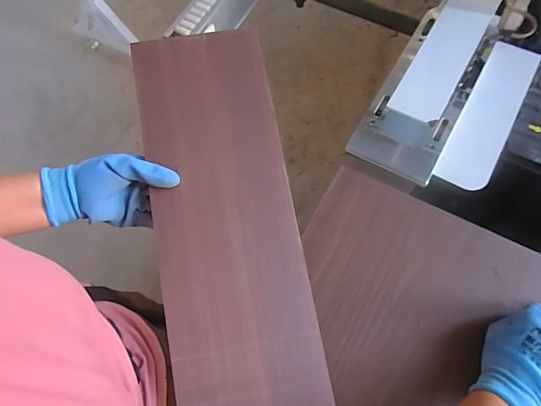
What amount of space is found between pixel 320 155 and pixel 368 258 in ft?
3.786

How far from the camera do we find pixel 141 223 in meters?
0.472

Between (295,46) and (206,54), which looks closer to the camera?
(206,54)

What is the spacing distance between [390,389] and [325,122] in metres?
1.434

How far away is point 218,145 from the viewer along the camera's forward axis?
1.573ft

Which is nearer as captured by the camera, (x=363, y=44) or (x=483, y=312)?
(x=483, y=312)

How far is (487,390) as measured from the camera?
36.9cm

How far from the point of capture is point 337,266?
51.8 cm

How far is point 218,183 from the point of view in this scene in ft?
1.516

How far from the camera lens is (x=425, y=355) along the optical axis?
46.7 cm

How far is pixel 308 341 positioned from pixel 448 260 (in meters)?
0.249

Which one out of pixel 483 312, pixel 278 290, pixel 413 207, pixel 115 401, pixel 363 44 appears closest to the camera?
pixel 115 401

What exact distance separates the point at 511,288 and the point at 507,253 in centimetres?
5.1

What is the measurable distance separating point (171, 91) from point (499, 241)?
19.55 inches

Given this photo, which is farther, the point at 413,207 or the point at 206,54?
the point at 413,207

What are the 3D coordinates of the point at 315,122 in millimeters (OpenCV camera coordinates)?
(213, -371, 1762)

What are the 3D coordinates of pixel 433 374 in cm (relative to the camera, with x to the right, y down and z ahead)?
(20.6, 21.7, 45.6)

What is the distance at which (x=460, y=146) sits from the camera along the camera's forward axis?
60.4 centimetres

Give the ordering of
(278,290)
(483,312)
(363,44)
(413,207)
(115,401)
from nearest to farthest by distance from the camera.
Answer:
(115,401) → (278,290) → (483,312) → (413,207) → (363,44)

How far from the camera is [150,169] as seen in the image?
1.403ft

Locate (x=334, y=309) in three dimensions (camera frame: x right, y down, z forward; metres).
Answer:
(0.087, 0.143, 0.495)

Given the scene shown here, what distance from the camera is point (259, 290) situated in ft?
1.408

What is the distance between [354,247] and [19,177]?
1.390ft
